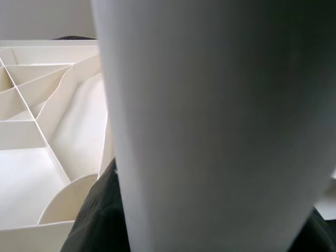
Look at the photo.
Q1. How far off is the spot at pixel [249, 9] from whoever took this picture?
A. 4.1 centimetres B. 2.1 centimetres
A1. A

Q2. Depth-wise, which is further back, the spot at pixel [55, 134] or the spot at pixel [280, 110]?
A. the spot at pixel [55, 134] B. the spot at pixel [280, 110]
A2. A

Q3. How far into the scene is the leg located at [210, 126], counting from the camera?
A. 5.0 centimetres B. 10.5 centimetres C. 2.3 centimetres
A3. A

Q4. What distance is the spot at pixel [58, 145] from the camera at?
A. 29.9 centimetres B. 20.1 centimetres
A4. A

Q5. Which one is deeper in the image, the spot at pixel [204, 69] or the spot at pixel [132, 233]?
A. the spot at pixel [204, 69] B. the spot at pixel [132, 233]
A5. B

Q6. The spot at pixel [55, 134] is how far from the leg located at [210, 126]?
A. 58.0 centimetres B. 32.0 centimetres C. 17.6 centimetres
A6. B

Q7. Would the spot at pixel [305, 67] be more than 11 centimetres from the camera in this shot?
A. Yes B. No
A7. B

